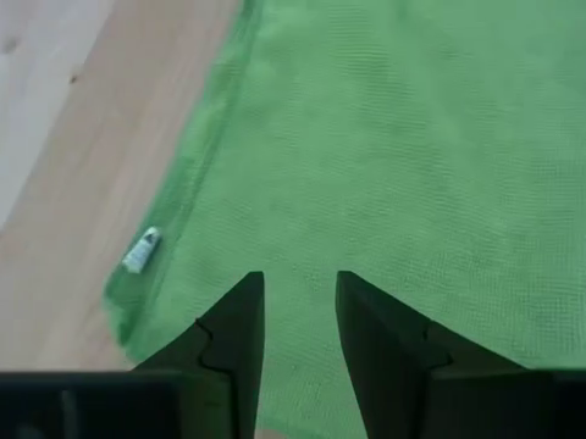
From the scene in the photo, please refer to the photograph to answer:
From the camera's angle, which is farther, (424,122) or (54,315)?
(424,122)

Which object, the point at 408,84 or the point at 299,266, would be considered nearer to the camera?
the point at 299,266

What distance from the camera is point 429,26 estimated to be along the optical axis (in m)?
0.215

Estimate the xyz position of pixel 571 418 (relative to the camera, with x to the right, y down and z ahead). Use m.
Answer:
(0.026, 0.019, 0.038)

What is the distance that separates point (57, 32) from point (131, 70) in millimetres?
56

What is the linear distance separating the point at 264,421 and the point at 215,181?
11.1 cm

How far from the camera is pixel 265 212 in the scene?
0.188 m

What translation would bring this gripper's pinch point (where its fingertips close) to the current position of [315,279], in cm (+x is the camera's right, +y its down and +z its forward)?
(0.8, 0.7, 6.9)

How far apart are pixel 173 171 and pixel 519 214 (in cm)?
16.4

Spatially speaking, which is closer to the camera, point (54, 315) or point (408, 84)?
point (54, 315)

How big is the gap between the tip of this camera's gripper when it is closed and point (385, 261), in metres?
0.081

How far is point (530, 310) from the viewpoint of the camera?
17.4cm

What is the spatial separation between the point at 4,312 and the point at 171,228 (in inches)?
3.51

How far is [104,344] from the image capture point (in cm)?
17.3

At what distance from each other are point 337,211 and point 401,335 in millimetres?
120

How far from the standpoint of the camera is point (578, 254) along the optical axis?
0.180 metres

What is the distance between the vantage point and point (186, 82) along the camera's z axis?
0.690 feet

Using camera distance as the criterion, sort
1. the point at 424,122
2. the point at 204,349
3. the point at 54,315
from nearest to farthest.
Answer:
the point at 204,349
the point at 54,315
the point at 424,122

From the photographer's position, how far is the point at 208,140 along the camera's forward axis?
0.656 feet

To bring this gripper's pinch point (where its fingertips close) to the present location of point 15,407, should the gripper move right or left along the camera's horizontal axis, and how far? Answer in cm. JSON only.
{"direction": "left", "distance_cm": 2.8}

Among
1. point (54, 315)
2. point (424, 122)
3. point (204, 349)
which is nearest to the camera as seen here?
point (204, 349)

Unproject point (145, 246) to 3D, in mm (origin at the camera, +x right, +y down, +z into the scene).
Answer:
(-70, 13, 182)

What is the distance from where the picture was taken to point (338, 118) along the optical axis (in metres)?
0.201

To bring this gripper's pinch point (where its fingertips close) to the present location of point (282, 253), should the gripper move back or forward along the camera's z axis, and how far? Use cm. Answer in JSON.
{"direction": "forward", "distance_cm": 7.3}

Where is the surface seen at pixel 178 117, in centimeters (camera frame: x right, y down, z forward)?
(-6.0, -5.4, 20.4)

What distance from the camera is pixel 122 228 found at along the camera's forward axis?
0.188m

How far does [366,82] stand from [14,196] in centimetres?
19.2
